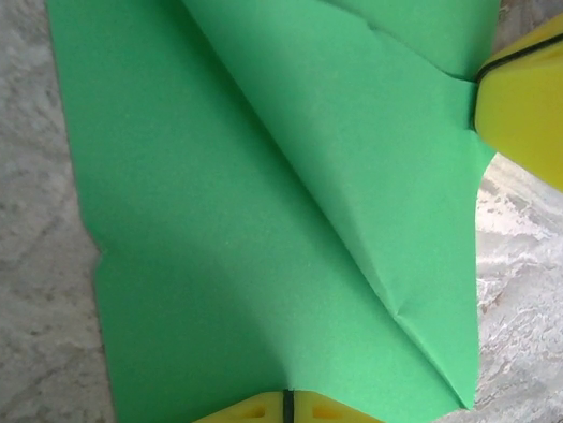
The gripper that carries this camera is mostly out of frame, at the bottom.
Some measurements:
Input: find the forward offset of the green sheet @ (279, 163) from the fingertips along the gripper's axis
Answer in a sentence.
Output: The forward offset of the green sheet @ (279, 163) from the gripper's fingertips along the gripper's axis is 0.8 cm.
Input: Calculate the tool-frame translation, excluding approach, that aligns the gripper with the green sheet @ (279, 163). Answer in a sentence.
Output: The sideways and vertical offset from the gripper's axis to the green sheet @ (279, 163) is 0.2 cm to the left and 5.4 cm up.
